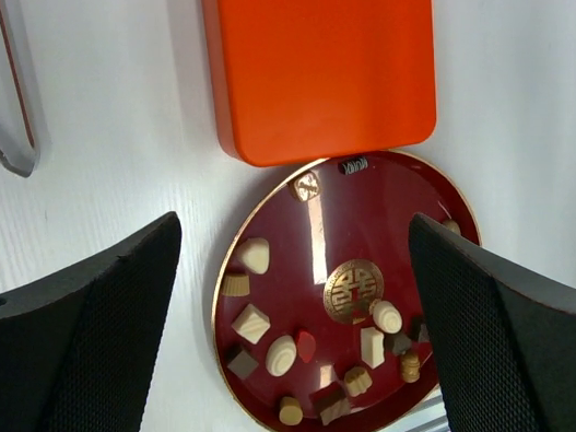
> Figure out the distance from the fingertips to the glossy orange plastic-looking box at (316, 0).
Around 9.0 in.
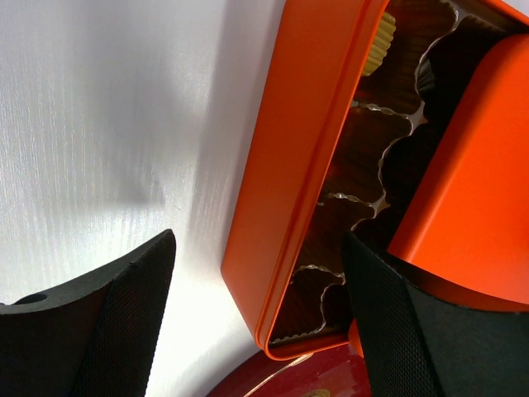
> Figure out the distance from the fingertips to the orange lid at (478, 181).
Around 4.1 in.
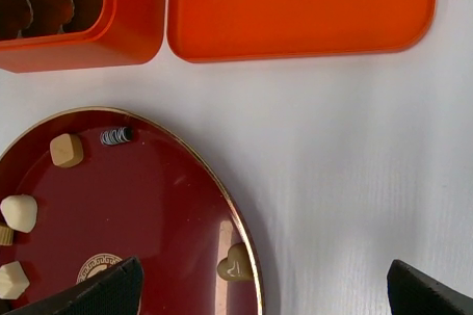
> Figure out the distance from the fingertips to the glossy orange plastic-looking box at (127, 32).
Around 8.8 in.
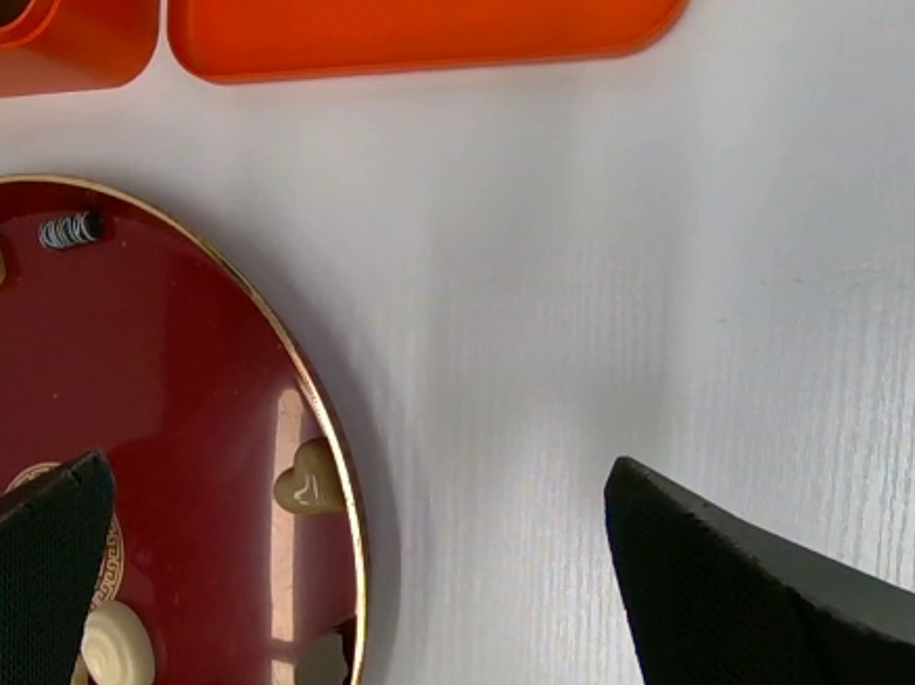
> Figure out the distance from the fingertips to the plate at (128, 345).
Around 8.0 in.
